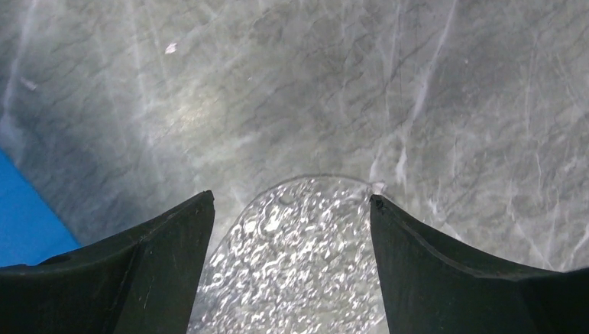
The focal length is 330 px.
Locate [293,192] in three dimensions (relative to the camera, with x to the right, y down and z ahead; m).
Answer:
(0.000, 0.015, 0.194)

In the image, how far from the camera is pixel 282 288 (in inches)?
8.61

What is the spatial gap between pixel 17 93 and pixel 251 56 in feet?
0.411

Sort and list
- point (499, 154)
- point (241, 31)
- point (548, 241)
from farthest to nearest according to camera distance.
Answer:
point (548, 241) → point (499, 154) → point (241, 31)

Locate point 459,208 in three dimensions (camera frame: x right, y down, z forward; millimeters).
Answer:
(99, 25, 196)

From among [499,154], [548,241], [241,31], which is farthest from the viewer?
[548,241]

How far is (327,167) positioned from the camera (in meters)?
0.188

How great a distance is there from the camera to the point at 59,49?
0.166 meters

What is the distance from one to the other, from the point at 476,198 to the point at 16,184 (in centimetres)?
26.2

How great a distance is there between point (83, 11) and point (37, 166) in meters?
0.092

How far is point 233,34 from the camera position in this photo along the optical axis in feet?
0.534

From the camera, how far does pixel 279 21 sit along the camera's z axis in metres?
0.160

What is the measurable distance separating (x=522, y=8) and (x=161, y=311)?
7.93 inches

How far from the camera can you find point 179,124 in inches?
7.07

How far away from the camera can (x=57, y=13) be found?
16.0 cm

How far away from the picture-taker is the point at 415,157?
0.185 meters

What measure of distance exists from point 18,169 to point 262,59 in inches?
6.00

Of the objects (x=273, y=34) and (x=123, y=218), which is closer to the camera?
(x=273, y=34)

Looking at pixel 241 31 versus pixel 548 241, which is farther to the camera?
pixel 548 241

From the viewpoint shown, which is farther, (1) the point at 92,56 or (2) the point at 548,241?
(2) the point at 548,241

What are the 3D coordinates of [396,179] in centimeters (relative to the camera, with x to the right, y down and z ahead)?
(5.9, 0.7, 19.0)

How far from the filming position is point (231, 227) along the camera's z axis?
20.2cm

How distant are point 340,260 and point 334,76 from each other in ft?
0.373
